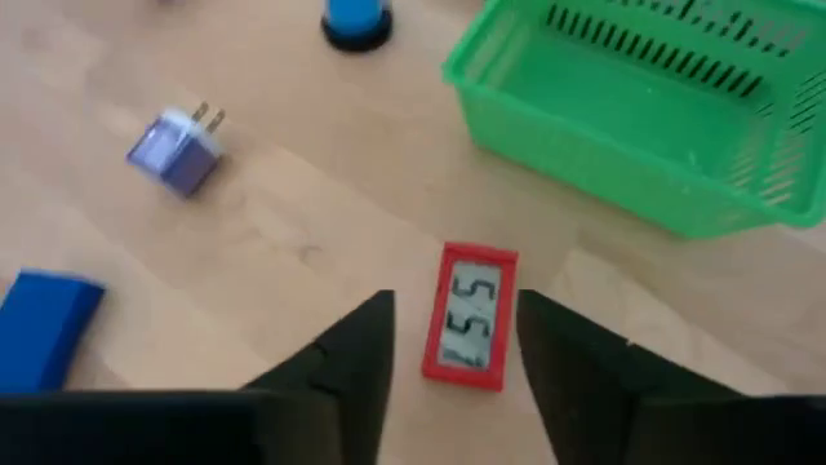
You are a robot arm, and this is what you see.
If this photo is mirrored horizontally, which side of the red timer will the blue block located at (49, 304) be on, right or left?
A: right
B: left
Answer: A
Suppose the blue block located at (49, 304) gets packed so it sits right over the red timer. In the photo, does the blue block located at (49, 304) move right or left?
A: right
B: left
Answer: A
